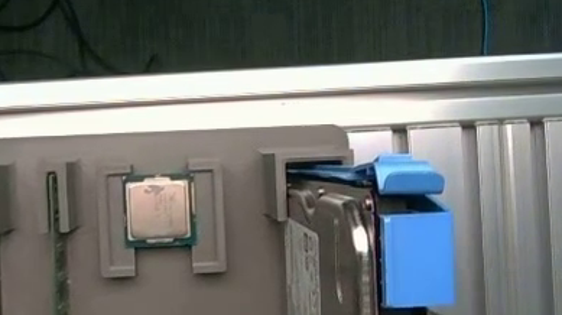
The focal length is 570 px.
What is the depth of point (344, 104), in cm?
32.0
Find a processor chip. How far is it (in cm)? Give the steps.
Pixel: (158, 200)
Edges: (158, 175), (160, 246)
Span in pixels = √((160 − 158)² + (246 − 175)²) = 71 px
Real span ≈ 3.7 cm
Depth = focal length × real span ÷ span in pixels = 570 × 3.7 ÷ 71 = 29.7 cm
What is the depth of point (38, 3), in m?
1.148
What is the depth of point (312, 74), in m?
0.318
